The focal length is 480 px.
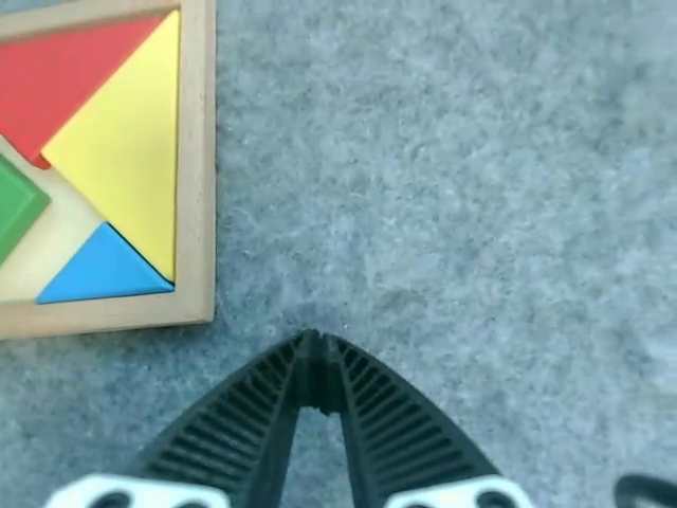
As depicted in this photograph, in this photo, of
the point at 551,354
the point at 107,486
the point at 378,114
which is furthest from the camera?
the point at 378,114

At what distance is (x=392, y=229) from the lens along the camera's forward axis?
149 mm

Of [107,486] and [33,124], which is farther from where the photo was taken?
[33,124]

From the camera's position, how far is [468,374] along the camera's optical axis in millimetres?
137

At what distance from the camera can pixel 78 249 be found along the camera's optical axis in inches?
6.34

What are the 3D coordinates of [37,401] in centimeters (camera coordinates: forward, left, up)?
(15.5, 10.2, -4.8)

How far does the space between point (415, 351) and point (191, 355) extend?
70mm

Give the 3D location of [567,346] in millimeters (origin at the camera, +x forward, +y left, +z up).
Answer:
(135, -61, -26)

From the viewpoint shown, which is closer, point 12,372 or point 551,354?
point 551,354

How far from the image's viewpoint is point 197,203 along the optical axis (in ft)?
0.491

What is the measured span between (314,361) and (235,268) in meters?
0.050

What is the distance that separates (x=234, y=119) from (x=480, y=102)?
8.3cm

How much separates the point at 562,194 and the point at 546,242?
1.6 centimetres

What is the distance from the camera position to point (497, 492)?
77mm

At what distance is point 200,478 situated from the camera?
0.265 feet

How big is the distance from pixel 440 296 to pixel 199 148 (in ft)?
0.294

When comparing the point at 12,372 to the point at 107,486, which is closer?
the point at 107,486

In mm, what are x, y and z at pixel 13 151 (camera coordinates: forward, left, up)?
(174, 123, 37)

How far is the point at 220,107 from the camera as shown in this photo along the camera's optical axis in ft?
0.546

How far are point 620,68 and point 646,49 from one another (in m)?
0.011

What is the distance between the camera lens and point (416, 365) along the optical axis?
0.140 m

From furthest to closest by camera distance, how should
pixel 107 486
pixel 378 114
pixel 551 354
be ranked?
pixel 378 114, pixel 551 354, pixel 107 486

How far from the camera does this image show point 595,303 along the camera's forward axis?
13.6 cm
